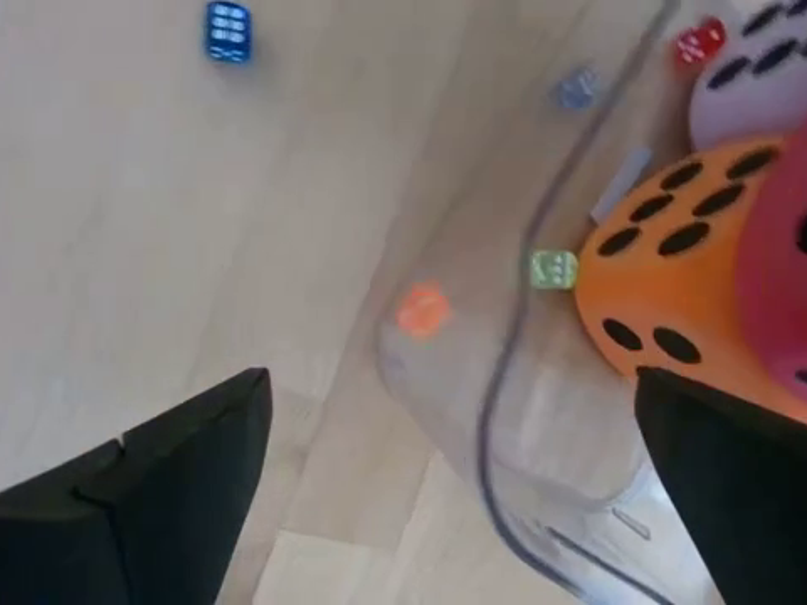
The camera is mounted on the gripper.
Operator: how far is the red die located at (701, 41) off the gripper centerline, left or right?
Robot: 119 mm right
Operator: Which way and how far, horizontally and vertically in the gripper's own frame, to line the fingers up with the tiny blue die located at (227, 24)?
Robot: 68 mm left; 77 mm up
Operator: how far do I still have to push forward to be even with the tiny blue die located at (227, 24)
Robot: 92 mm
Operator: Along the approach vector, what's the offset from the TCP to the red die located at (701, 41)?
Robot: 171 mm
